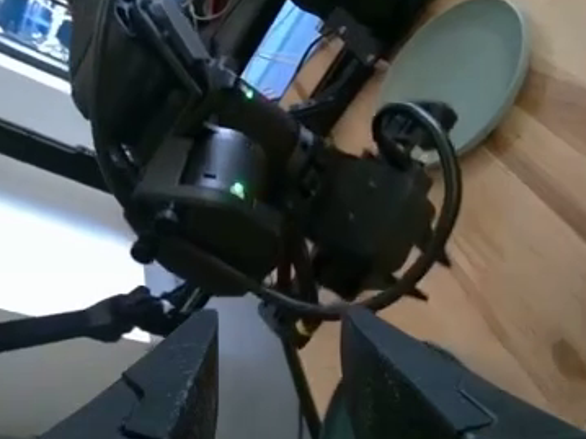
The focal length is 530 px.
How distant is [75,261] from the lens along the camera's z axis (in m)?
3.234

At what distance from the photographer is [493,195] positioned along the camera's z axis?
0.501m

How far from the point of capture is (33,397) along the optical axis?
126.95 inches

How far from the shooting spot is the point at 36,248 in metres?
3.114

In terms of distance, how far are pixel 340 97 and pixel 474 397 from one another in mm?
694

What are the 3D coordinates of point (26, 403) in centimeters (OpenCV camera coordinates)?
(-174.6, 121.2, 323.7)

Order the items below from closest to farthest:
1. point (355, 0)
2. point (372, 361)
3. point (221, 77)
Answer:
point (372, 361), point (221, 77), point (355, 0)

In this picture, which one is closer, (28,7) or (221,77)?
(221,77)

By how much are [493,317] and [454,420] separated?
424mm

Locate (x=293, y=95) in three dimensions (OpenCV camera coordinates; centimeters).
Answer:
(-0.3, -20.2, 88.0)

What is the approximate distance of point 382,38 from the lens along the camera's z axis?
697 mm

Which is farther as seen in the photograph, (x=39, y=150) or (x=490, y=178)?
(x=39, y=150)

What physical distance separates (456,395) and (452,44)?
59.3cm

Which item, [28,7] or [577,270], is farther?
[28,7]

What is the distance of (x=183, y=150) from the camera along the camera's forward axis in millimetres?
265

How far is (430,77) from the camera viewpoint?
618 mm

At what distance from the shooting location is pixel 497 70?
21.38 inches

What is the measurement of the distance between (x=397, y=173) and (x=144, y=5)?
163 millimetres

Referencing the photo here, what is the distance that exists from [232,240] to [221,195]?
2.3 centimetres

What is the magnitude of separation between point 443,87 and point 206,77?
1.285 ft

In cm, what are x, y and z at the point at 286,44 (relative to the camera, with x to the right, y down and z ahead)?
(-1.5, -30.8, 95.3)

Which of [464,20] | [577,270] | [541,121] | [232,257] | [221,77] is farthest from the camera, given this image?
[464,20]

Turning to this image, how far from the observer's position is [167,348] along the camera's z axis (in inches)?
3.21
